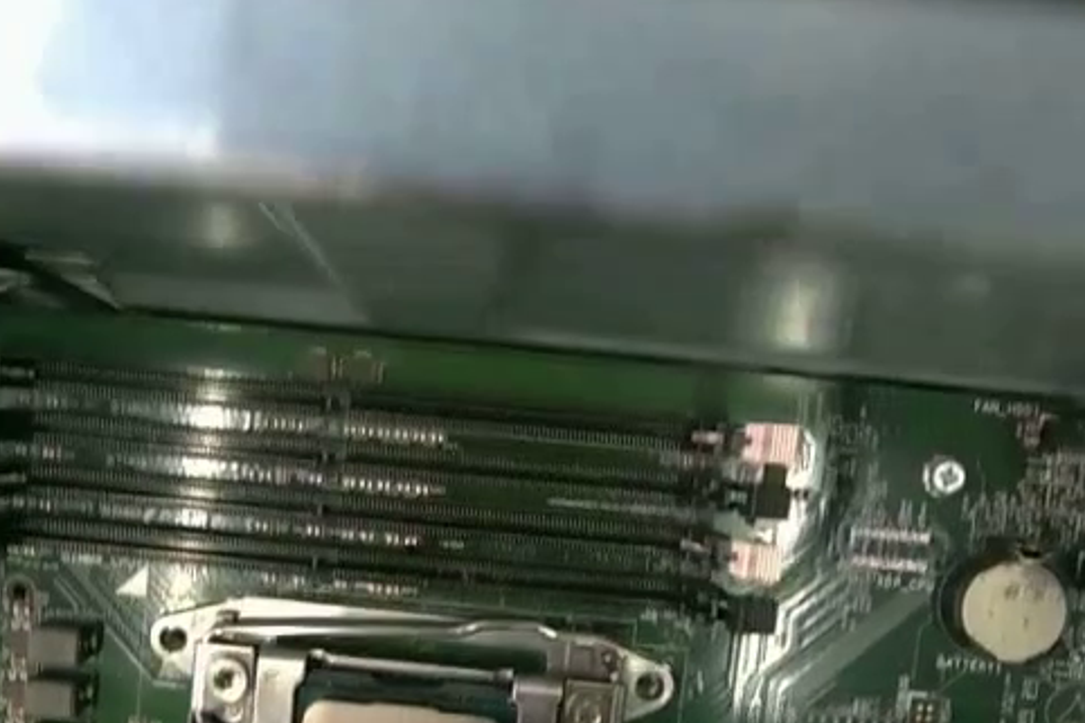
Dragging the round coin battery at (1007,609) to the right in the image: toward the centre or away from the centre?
away from the centre
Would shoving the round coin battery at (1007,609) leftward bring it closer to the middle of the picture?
yes
